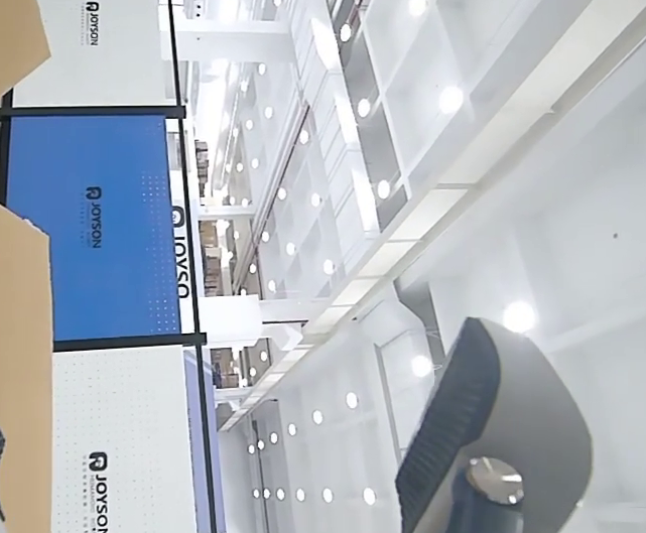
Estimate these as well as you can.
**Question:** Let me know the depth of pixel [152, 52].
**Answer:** Along the camera's viewing axis, pixel [152, 52] is 303.3 cm out.

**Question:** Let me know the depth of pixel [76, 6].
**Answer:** Along the camera's viewing axis, pixel [76, 6] is 299.7 cm out.

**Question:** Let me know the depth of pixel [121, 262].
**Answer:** Along the camera's viewing axis, pixel [121, 262] is 247.1 cm out.

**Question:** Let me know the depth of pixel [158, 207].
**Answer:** Along the camera's viewing axis, pixel [158, 207] is 267.1 cm out.

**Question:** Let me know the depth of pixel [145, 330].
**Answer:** Along the camera's viewing axis, pixel [145, 330] is 237.2 cm out.

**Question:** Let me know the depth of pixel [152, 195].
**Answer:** Along the camera's viewing axis, pixel [152, 195] is 268.4 cm out.

